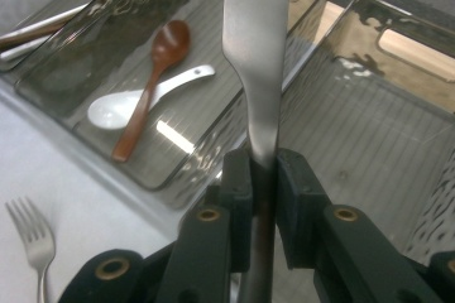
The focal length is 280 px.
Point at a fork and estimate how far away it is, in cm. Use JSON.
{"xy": [28, 217], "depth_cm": 25.1}
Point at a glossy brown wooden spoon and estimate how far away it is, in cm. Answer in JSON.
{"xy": [171, 41], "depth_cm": 30.0}
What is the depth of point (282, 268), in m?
0.23
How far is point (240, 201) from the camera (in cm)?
7.0
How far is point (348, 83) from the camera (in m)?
0.30
